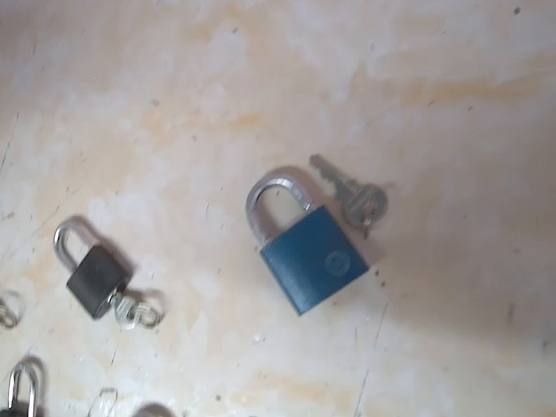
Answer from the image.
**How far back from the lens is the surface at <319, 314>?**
7.3 in.

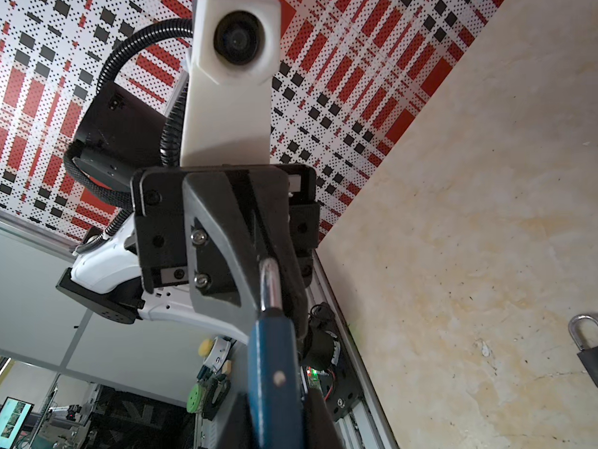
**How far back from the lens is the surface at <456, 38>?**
27.6 in.

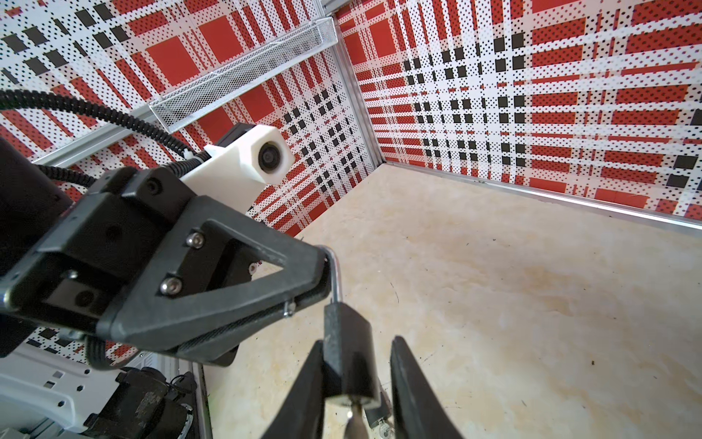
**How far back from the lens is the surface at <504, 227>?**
19.0 in.

